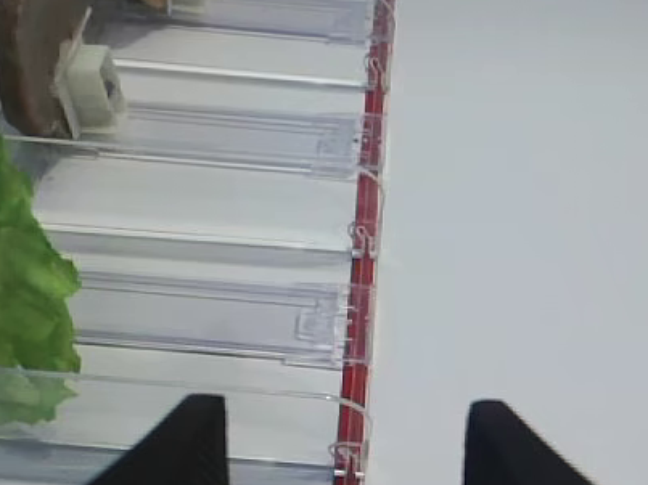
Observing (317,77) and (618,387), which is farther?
(317,77)

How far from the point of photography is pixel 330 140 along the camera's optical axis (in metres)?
0.41

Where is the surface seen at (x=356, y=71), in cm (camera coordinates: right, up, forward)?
(1.8, 9.6, 44.5)

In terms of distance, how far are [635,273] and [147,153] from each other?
0.24 metres

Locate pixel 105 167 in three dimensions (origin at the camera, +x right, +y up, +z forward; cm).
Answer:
(-10.7, 3.6, 39.4)

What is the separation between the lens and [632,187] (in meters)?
0.39

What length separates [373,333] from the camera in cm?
33.6

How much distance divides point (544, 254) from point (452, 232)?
4.4 cm

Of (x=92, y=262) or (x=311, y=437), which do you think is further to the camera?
(x=92, y=262)

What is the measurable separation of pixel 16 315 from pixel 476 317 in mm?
186

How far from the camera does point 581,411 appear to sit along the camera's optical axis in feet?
1.03

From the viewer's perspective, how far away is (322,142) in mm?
409

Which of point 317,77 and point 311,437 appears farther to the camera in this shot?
point 317,77

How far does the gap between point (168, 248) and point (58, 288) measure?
11.0 centimetres

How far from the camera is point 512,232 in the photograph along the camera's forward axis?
1.227 ft

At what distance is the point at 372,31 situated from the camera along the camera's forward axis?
0.47 meters

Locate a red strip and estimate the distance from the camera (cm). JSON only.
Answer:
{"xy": [359, 365], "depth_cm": 32.6}

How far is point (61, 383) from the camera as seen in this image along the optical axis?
0.27 m
